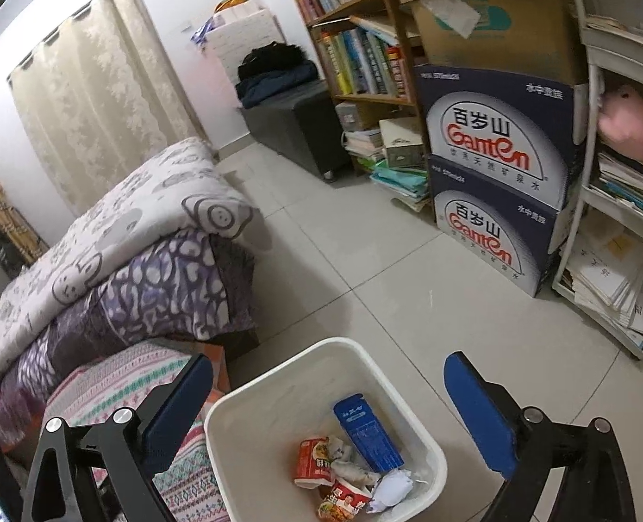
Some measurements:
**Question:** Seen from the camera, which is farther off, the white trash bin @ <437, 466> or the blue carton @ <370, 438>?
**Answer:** The blue carton.

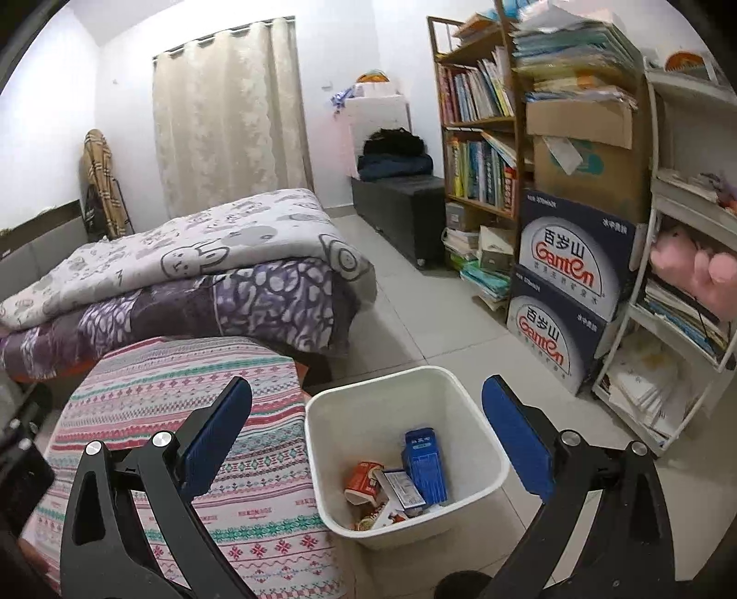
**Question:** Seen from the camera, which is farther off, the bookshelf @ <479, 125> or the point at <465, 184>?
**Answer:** The point at <465, 184>.

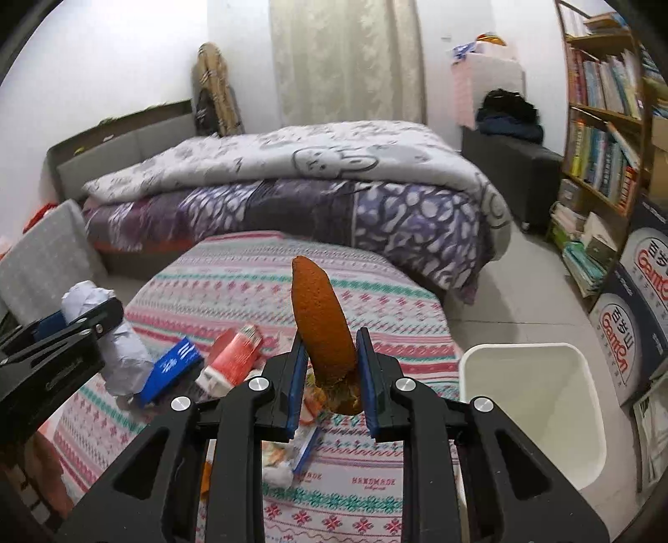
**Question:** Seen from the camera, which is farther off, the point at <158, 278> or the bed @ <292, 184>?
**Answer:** The bed @ <292, 184>.

